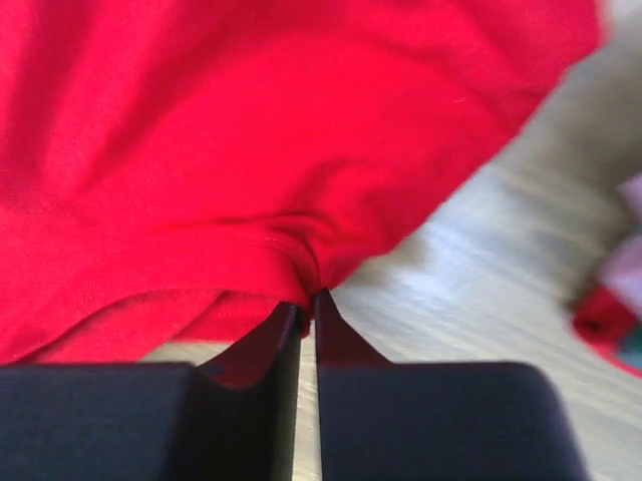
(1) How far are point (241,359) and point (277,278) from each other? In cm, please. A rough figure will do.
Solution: 6 cm.
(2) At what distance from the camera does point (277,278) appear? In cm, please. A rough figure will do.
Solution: 14 cm.
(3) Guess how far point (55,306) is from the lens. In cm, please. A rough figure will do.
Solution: 17 cm.
